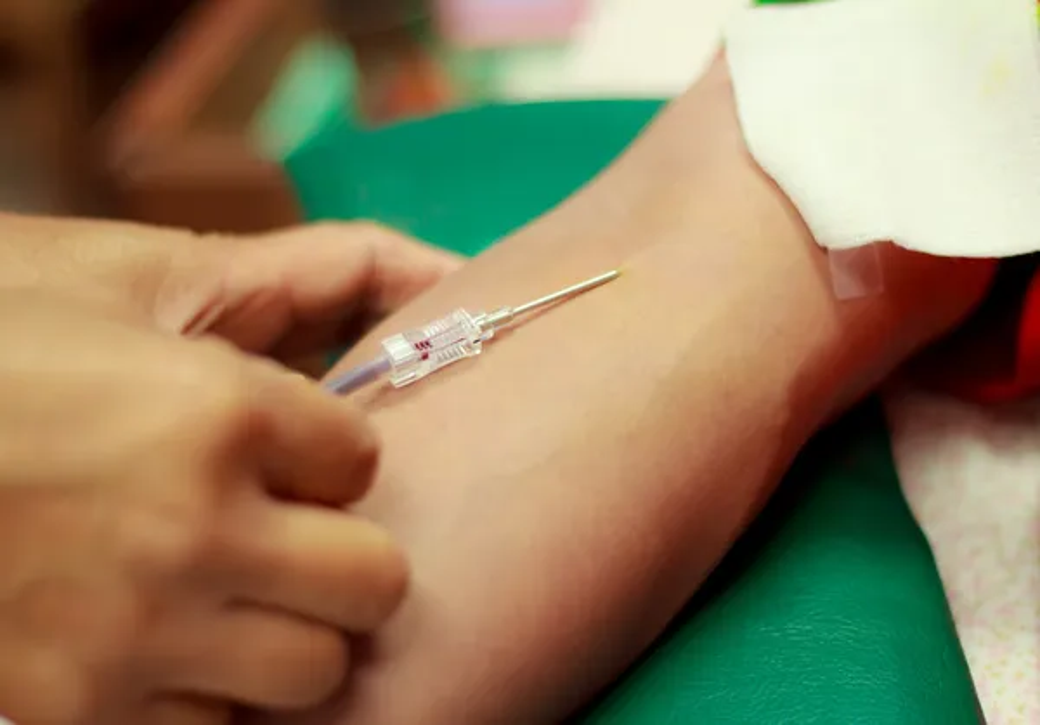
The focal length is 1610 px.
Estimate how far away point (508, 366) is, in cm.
32.2
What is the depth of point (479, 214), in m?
0.488
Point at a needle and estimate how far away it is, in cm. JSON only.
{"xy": [543, 302], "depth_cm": 33.3}
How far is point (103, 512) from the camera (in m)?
0.249
